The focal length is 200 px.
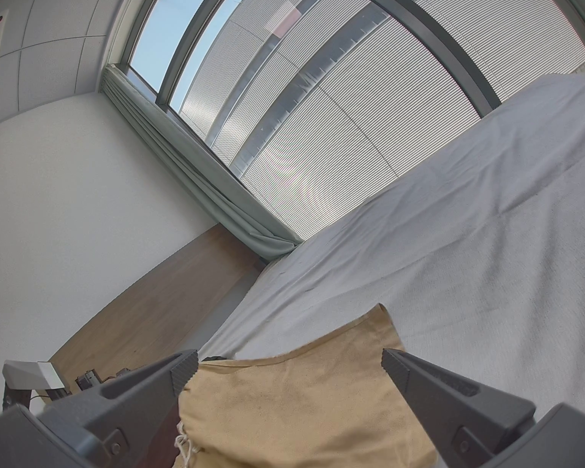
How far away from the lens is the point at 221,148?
127.2 centimetres

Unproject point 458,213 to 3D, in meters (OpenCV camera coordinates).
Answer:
(0.312, -0.045, 0.306)

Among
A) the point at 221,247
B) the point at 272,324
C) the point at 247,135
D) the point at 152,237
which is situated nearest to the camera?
the point at 272,324

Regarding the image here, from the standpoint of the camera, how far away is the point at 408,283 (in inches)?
10.92

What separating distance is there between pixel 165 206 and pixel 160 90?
101.1cm

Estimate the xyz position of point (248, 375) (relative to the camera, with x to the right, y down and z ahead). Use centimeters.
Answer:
(-9.3, 29.6, 34.9)

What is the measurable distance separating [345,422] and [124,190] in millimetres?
1582

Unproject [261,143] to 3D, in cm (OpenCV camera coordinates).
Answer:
(-18.4, -55.6, 115.4)

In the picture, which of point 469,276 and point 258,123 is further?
point 258,123

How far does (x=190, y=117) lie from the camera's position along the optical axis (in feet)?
4.16

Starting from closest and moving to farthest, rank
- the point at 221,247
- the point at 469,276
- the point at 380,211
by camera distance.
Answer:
the point at 469,276 < the point at 380,211 < the point at 221,247

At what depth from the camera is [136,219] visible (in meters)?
1.03

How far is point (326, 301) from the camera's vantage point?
1.393ft

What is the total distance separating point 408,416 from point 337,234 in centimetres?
71.8

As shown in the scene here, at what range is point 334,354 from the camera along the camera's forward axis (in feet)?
0.87

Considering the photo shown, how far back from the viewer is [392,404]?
0.14 m

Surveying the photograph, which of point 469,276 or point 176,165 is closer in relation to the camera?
point 469,276

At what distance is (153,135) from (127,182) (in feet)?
1.32

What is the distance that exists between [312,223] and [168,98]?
1577 millimetres

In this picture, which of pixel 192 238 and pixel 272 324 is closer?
pixel 272 324

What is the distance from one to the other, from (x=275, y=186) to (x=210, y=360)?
3.318 ft

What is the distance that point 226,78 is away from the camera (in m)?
1.05

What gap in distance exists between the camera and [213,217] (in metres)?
1.39
